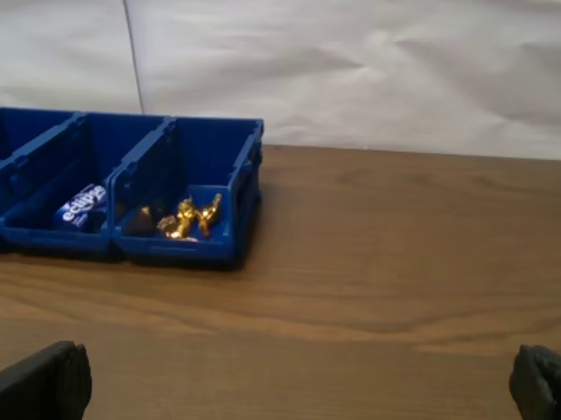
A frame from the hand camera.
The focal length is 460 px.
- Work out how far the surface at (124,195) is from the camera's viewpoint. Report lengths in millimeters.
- 373 millimeters
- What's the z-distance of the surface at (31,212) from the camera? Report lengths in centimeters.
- 41.0 centimeters
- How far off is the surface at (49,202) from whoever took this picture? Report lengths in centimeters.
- 43.6 centimeters
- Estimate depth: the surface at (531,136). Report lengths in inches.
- 22.0 inches
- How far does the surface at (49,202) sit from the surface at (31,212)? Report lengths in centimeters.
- 2.7 centimeters
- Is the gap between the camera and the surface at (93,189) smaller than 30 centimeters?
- no
